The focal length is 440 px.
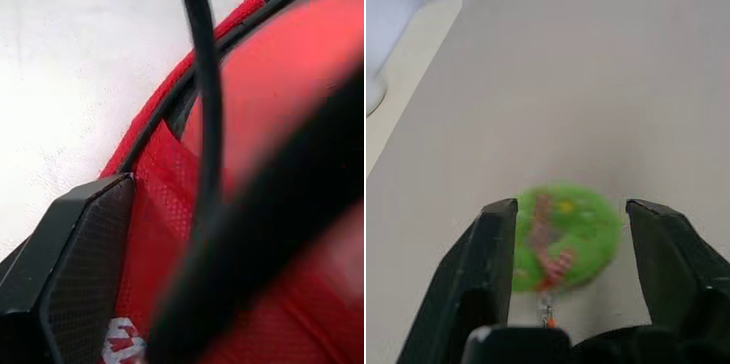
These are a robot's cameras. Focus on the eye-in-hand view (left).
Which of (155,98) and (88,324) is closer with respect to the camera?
(88,324)

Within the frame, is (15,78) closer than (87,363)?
No

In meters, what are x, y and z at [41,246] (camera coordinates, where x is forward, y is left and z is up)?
(0.071, 0.021, -0.010)

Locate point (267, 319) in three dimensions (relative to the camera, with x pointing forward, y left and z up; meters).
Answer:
(0.086, -0.017, -0.027)

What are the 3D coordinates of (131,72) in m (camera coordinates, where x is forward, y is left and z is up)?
(0.131, 0.015, 0.032)

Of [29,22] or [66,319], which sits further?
[29,22]

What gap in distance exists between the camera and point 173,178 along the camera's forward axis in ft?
0.33

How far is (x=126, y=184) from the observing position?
0.318 ft

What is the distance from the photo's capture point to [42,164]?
11.8 cm

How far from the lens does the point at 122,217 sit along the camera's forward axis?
0.309 feet

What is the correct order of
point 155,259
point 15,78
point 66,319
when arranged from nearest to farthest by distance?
point 66,319
point 155,259
point 15,78

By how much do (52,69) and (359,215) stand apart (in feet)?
0.31

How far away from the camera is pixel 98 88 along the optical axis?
129 millimetres

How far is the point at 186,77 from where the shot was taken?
0.357ft

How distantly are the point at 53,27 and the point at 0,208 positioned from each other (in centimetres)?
6.2

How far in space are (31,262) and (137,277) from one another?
0.03 metres

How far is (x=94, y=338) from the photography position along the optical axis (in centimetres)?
7.9

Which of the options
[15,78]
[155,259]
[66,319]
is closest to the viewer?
[66,319]

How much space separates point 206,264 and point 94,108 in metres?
0.06

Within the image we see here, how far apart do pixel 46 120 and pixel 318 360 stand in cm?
9.1

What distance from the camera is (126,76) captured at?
5.13 inches

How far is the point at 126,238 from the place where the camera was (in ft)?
0.32
